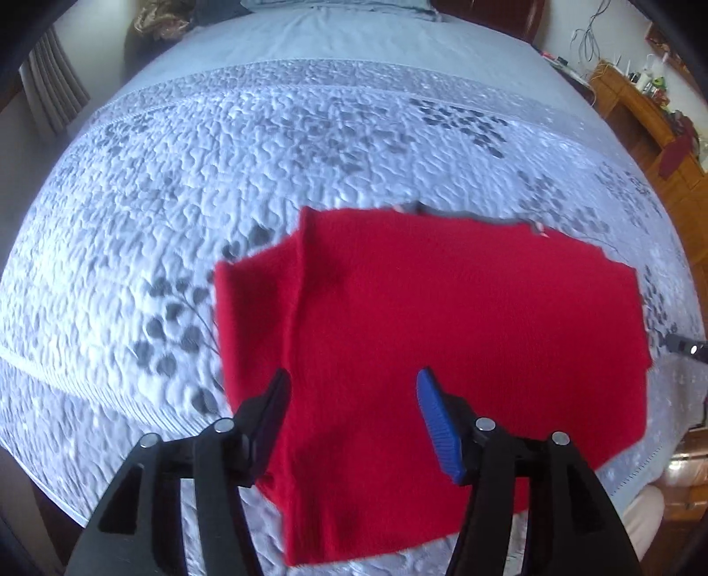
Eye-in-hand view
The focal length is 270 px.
Prompt: Is the spot at (462, 466) in front of the spot at (475, 508), as seen from the camera?
Response: no

Prompt: How far does the camera sit from the spot at (385, 498)?
Response: 14.4 cm

Prompt: checking depth order, the spot at (575, 204) or the spot at (558, 405) nearer the camera?
Response: the spot at (558, 405)

Prompt: is the spot at (478, 344) behind the spot at (425, 234) depth-wise
Response: no

Prompt: Give the 3D distance separating the spot at (475, 508) and the spot at (462, 466).
Response: 2.1 cm

Prompt: In three-dimensional space, how far apart are the spot at (558, 405) and the spot at (425, 234)?
Response: 19.9 cm

